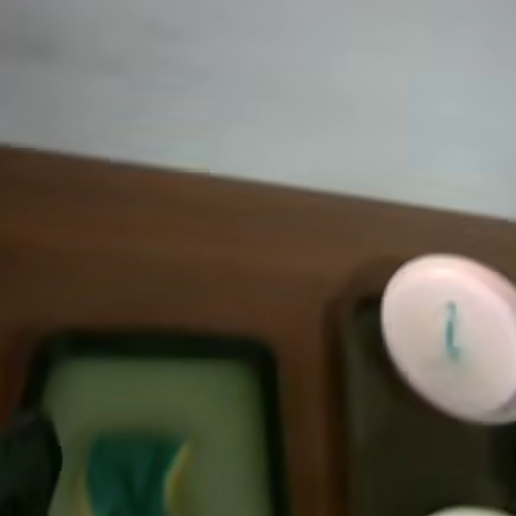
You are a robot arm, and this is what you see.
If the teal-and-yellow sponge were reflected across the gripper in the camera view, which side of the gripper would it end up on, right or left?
right
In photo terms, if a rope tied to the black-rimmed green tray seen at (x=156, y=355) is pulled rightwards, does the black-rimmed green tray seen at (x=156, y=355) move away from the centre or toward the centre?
toward the centre
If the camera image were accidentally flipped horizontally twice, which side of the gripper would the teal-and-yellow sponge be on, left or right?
left
